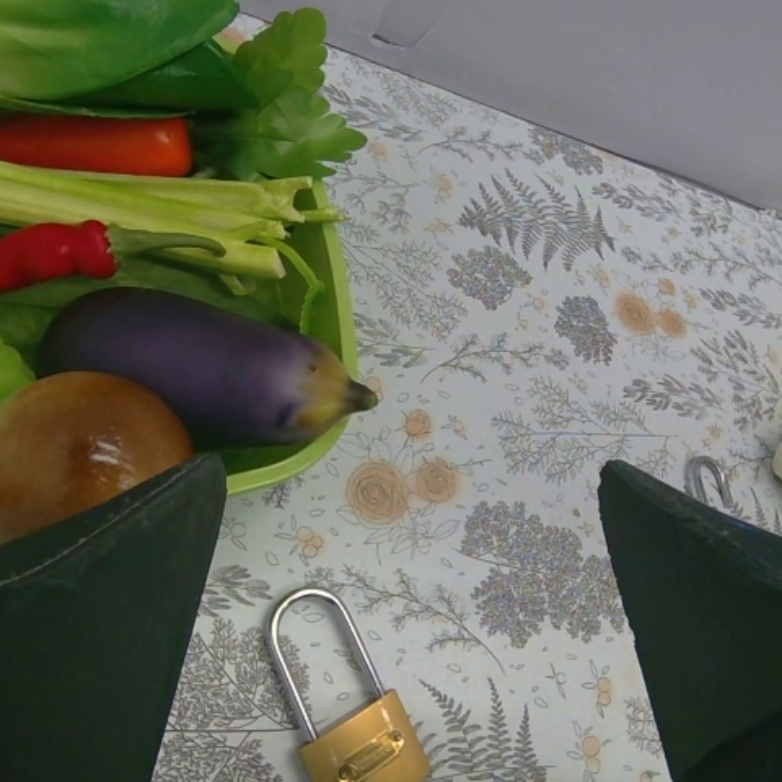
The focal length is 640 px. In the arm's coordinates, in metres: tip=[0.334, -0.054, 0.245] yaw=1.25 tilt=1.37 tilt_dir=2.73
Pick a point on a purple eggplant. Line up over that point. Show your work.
Purple eggplant: at (245, 382)
Going straight down, the gripper lands at: (237, 609)
Offset right in the picture ≈ -0.027 m
Offset up in the picture ≈ 0.074 m
Picture right, in the arm's axes = (cos(yaw), sin(yaw)) = (cos(1.25), sin(1.25)) = (0.315, 0.949)
Picture up, in the arm's axes = (-sin(yaw), cos(yaw)) = (-0.949, 0.315)
Move = offset right · picture right + offset up · picture up = -0.027 · (0.315, 0.949) + 0.074 · (-0.949, 0.315) = (-0.079, -0.002) m
New position = tip + move = (0.334, -0.054) + (-0.079, -0.002) = (0.255, -0.056) m
Length of the move = √((-0.079)² + (-0.002)²) = 0.079 m
Already lined up (within 0.02 m)? 0.079 ≥ 0.02, so no
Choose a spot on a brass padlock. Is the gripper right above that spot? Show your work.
Brass padlock: at (375, 748)
Going straight down, the gripper lands at: (237, 609)
Offset right in the picture ≈ 0.073 m
Offset up in the picture ≈ -0.064 m
Picture right, in the arm's axes = (cos(yaw), sin(yaw)) = (cos(1.25), sin(1.25)) = (0.315, 0.949)
Picture up, in the arm's axes = (-sin(yaw), cos(yaw)) = (-0.949, 0.315)
Move = offset right · picture right + offset up · picture up = 0.073 · (0.315, 0.949) + (-0.064) · (-0.949, 0.315) = (0.084, 0.049) m
New position = tip + move = (0.334, -0.054) + (0.084, 0.049) = (0.418, -0.005) m
Length of the move = √(0.084² + 0.049²) = 0.097 m
Lined up (within 0.02 m)? 0.097 ≥ 0.02, so no
